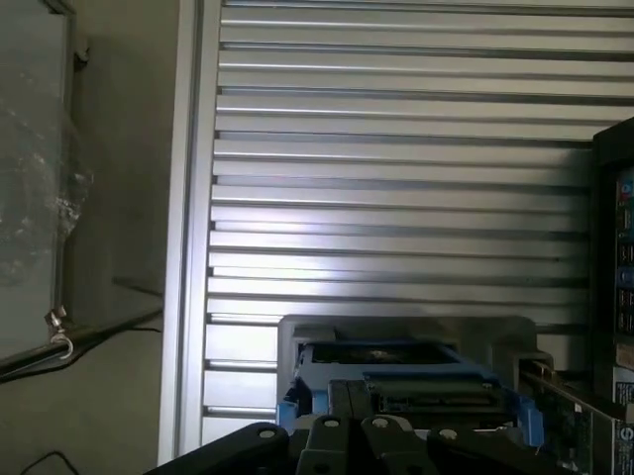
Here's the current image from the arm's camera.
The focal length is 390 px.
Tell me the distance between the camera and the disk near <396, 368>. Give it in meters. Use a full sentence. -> The z-distance from the camera to the disk near <396, 368> is 0.218 m.
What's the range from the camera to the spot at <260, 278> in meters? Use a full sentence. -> The image puts the spot at <260, 278> at a depth of 0.336 m.
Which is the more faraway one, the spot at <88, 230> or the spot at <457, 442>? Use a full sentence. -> Of the two, the spot at <88, 230> and the spot at <457, 442>, the farther is the spot at <88, 230>.
